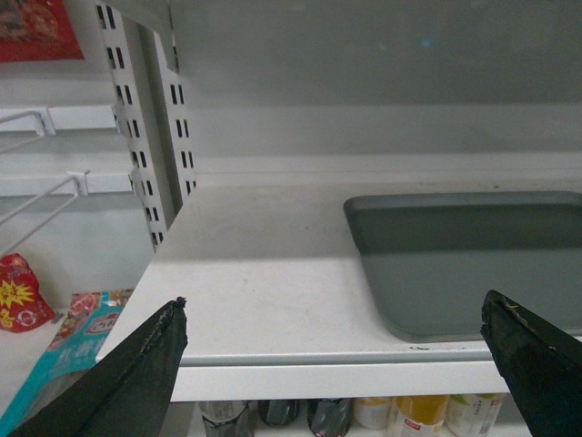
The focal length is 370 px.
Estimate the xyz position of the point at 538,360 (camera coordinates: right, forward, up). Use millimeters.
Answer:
(53, 80, -30)

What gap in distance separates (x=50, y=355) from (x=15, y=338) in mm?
125

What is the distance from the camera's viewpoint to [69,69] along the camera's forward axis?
19.61 inches

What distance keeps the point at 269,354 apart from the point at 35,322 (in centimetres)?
57.1

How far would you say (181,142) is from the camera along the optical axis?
0.564 meters

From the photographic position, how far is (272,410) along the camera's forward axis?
53.2cm

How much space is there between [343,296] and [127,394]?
296 mm

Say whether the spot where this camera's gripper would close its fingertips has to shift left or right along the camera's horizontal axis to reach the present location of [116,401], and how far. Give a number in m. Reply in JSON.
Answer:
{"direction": "left", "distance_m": 0.042}

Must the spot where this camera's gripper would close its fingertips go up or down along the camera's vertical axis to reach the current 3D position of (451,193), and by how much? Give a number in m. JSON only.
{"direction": "up", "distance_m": 0.068}

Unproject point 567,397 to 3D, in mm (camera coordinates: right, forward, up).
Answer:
(55, 73, -35)

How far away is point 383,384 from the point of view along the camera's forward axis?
291 mm

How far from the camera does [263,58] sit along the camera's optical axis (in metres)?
0.511

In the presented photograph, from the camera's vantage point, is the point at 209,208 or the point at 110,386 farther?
the point at 209,208

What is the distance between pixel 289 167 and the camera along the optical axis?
1.924 feet

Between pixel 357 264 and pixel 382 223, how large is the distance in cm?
9.4

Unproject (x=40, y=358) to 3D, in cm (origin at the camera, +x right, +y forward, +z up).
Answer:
(-40.1, 57.4, -20.9)

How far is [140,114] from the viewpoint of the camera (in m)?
0.543

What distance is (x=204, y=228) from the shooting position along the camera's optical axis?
0.480 meters

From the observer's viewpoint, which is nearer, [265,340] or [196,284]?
[265,340]

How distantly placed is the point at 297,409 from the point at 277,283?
0.278 metres

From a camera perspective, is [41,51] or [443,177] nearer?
[41,51]

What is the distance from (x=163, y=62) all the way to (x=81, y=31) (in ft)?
0.349

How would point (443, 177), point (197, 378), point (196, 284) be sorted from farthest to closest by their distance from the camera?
point (443, 177) → point (196, 284) → point (197, 378)

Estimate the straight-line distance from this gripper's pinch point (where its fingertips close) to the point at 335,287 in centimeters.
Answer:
27.3

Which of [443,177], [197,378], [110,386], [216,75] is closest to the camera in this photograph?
[110,386]

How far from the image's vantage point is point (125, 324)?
32.9cm

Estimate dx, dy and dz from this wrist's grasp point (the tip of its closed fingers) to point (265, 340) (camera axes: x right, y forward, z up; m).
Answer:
(-0.034, 0.210, -0.075)
